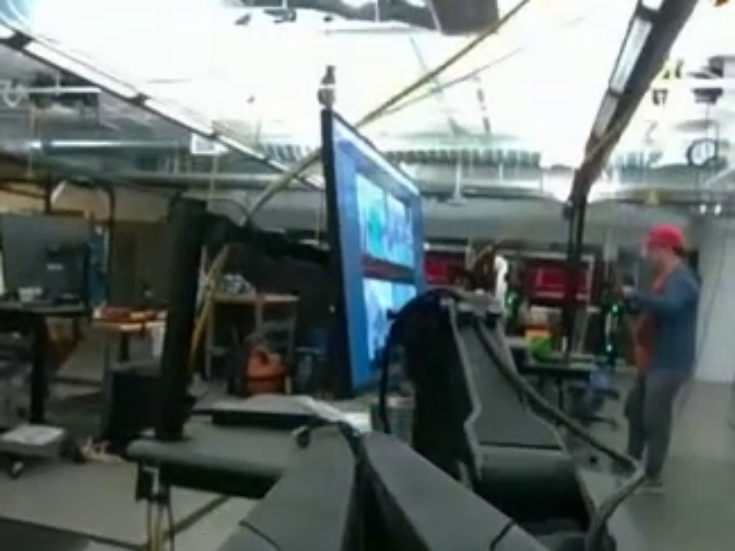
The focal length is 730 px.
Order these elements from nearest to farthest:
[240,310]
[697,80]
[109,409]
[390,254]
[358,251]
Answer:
1. [358,251]
2. [390,254]
3. [109,409]
4. [697,80]
5. [240,310]

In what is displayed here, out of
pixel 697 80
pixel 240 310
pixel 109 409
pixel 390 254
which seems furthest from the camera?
pixel 240 310

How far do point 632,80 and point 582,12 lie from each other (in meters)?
0.567

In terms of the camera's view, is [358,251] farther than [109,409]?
No

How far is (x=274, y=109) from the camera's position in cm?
529.8

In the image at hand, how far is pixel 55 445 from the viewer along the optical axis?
386.7 cm

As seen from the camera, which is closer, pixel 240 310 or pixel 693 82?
pixel 693 82

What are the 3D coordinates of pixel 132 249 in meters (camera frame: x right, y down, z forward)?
(-1.770, -0.195, 5.373)

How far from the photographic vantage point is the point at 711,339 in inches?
210.52

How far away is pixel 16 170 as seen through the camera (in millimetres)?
5371

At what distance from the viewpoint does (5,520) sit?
3041 mm

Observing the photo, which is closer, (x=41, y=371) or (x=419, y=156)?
(x=41, y=371)

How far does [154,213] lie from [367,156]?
454.9 cm

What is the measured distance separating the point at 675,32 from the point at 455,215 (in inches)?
97.24

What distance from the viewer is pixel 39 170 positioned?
531.4cm

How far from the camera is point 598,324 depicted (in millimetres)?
4931

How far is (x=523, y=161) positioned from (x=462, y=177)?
0.423 meters

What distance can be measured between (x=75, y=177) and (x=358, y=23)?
2561 mm

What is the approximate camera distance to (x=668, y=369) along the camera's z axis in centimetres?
455.1

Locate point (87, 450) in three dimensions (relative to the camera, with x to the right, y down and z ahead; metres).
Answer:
(-1.619, 1.007, 4.016)

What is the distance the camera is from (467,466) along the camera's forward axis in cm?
44.8

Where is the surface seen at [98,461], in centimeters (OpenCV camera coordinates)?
(-156.9, 108.3, 405.8)

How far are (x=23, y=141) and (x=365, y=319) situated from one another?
200.90 inches
